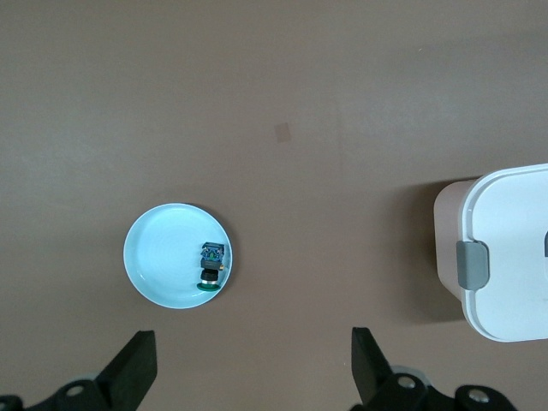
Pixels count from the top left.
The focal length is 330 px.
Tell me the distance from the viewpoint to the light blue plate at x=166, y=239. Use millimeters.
577 mm
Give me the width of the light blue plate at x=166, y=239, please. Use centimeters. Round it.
18 cm
